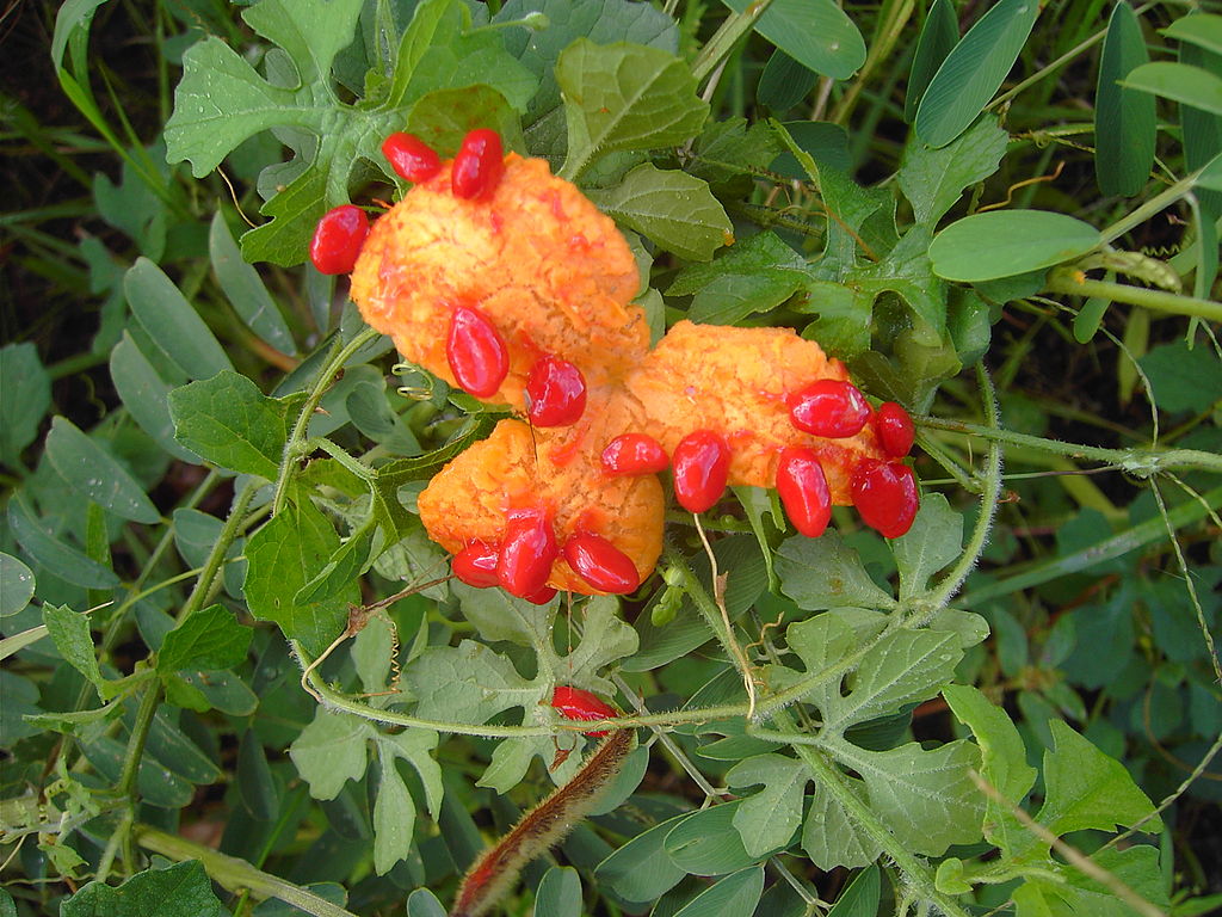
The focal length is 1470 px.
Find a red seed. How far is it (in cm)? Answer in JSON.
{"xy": [804, 491], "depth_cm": 22.6}
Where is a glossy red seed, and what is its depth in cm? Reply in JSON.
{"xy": [526, 553], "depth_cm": 22.7}
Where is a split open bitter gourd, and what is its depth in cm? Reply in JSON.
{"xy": [599, 385], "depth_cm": 23.5}
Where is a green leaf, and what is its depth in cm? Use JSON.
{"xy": [1008, 244], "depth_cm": 23.4}
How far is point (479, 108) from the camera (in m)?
0.227
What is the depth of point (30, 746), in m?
0.303
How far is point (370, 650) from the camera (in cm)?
27.4
